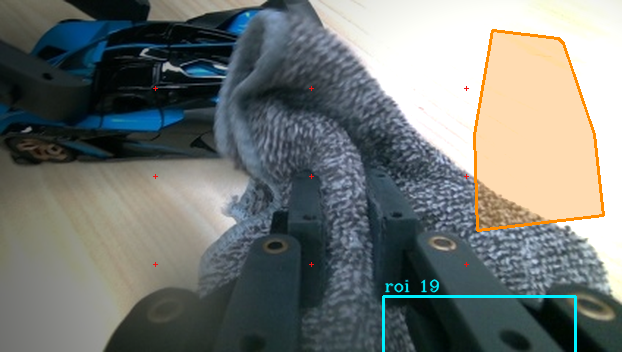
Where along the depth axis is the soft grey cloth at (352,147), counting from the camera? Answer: 3.3 inches
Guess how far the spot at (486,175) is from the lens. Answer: 5.1 inches
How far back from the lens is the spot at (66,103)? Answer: 4.4 inches
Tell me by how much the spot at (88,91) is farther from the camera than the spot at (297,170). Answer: 1.2 inches
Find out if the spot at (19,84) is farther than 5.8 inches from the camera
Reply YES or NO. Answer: NO
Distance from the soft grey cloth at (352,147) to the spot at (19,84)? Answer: 4.3 inches
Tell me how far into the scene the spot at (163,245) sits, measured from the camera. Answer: 4.8 inches
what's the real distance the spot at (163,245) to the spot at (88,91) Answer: 2.5 inches
